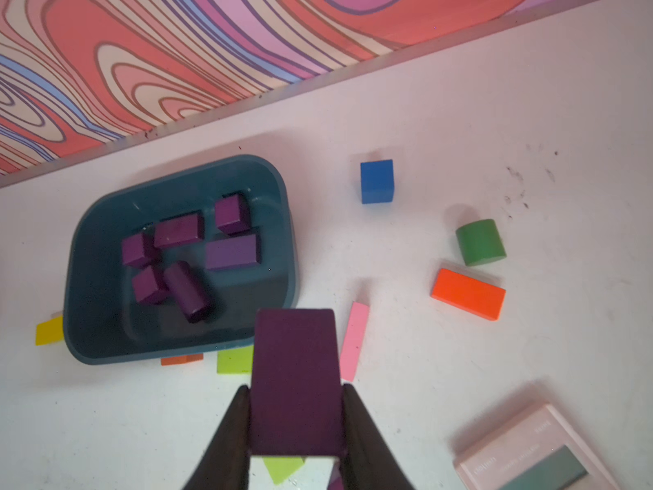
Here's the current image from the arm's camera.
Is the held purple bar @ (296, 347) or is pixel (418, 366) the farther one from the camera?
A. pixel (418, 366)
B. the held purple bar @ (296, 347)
A
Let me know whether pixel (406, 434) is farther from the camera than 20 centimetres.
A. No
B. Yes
B
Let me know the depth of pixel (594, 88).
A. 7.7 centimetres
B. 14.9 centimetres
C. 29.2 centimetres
C
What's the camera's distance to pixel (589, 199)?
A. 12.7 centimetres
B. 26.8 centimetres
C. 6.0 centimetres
B
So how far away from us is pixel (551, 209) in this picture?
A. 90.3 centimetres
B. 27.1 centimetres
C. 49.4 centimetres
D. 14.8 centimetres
B
